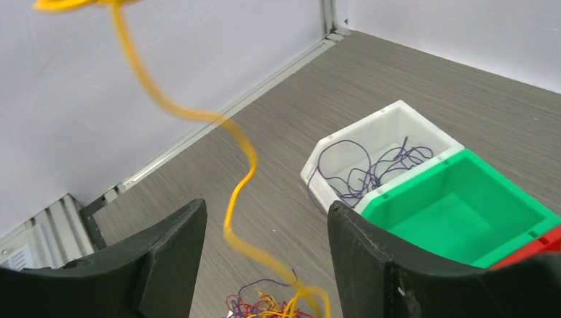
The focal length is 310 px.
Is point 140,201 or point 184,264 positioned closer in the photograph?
point 184,264

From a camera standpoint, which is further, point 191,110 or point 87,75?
point 191,110

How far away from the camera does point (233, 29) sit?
0.664 meters

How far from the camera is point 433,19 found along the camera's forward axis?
628mm

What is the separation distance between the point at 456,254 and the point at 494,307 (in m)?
0.401

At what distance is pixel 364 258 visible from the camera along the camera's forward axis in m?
0.090

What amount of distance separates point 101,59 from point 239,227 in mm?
369

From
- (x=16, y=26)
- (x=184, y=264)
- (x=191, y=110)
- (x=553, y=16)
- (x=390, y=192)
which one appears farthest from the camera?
(x=191, y=110)

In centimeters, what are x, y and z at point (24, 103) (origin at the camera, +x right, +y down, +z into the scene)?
(-40.6, -8.7, 48.2)

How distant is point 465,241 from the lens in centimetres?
39.4

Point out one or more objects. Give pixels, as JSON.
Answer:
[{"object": "yellow cable", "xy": [239, 187]}]

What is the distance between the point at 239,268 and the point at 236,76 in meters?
0.460

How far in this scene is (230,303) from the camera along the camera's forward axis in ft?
1.320

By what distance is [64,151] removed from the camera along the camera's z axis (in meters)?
0.556

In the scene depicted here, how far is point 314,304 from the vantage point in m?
0.382

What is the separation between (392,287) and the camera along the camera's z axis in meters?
0.070

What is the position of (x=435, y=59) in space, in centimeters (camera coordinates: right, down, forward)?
(31.2, -20.1, 64.2)

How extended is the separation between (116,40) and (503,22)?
25.77 inches
